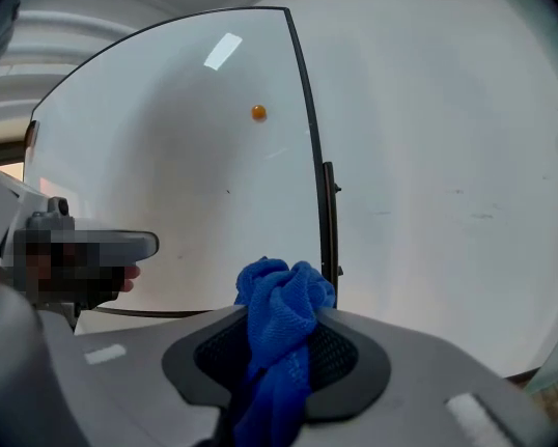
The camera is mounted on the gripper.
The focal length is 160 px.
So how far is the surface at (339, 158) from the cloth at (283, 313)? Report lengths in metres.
approximately 0.369 metres
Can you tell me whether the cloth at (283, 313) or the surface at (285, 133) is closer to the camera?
the cloth at (283, 313)
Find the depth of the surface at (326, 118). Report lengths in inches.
approximately 13.0 inches
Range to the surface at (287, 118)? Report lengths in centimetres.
approximately 31.5 centimetres
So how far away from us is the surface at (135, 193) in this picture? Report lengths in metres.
approximately 0.280 metres
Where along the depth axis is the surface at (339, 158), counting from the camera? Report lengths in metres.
approximately 0.348 metres
